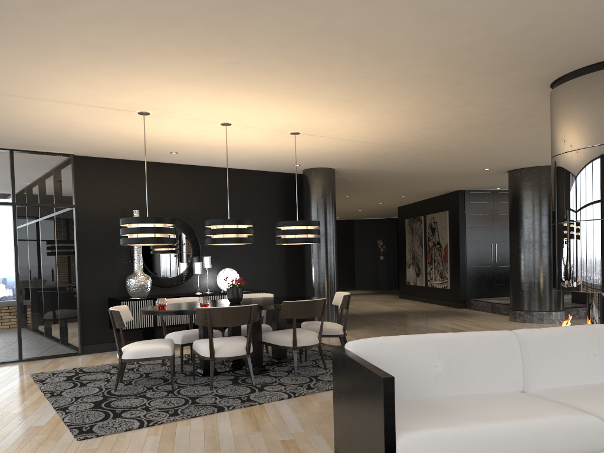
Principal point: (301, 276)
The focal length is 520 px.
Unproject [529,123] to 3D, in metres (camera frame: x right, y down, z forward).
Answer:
(2.65, -1.78, 6.05)

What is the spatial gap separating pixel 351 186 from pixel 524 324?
432 cm

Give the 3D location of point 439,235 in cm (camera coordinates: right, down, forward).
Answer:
(341, -102, 1288)

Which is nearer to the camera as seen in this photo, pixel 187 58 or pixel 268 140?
pixel 187 58

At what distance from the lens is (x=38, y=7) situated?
3036 mm

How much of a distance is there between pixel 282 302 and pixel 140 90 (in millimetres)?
2386

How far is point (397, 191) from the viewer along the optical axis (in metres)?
11.9

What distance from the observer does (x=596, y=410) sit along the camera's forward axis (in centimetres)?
236

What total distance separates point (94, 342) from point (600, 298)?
6.17 metres

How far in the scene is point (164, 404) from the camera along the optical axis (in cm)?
446

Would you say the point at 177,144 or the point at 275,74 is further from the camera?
the point at 177,144

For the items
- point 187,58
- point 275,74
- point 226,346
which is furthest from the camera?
point 226,346

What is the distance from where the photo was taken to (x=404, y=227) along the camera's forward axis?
1516cm

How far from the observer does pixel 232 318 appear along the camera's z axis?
4.92 metres

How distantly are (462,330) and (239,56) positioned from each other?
6.14 m

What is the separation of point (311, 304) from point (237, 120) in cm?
213

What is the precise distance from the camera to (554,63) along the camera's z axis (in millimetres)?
4165

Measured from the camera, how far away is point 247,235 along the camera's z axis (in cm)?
594

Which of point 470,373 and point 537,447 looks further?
point 470,373

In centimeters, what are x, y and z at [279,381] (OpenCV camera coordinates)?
(-22, 105, 518)

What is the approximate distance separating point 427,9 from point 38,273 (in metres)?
5.84

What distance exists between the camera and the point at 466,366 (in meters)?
2.76

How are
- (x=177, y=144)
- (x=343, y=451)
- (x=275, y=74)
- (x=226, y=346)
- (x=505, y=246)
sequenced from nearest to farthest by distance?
1. (x=343, y=451)
2. (x=275, y=74)
3. (x=226, y=346)
4. (x=177, y=144)
5. (x=505, y=246)
